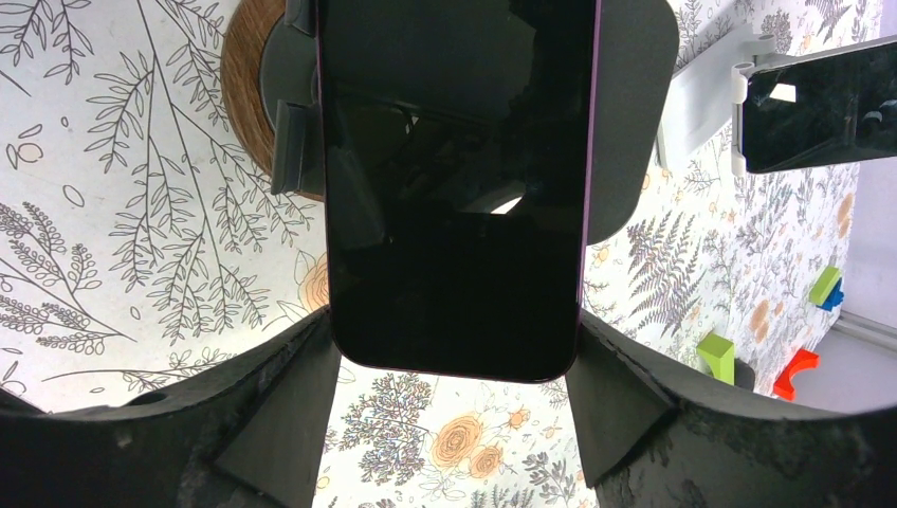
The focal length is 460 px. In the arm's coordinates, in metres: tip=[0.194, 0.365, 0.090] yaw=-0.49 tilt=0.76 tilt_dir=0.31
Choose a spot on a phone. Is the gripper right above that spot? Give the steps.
Phone: pixel (456, 94)
Going straight down, the gripper lands at: (450, 315)
Gap right in the picture: about -0.012 m
Gap up in the picture: about 0.069 m
Picture right, in the arm's axes = (cos(yaw), sin(yaw)) = (cos(-0.49), sin(-0.49)) = (0.882, -0.471)
Picture up, in the arm's axes = (-sin(yaw), cos(yaw)) = (0.471, 0.882)
Move = gap right * picture right + gap up * picture up = -0.012 * (0.882, -0.471) + 0.069 * (0.471, 0.882) = (0.022, 0.067) m
New position = tip + move = (0.194, 0.365) + (0.022, 0.067) = (0.216, 0.432) m
Distance to move = sqrt(0.022^2 + 0.067^2) = 0.071 m
Lined up (within 0.02 m)? 0.071 >= 0.02, so no
